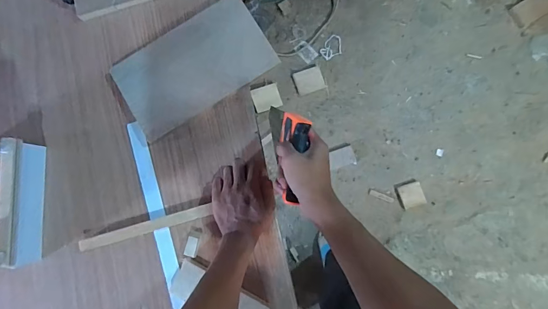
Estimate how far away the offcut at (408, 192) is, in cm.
131.0
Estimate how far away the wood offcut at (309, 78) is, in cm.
136.5
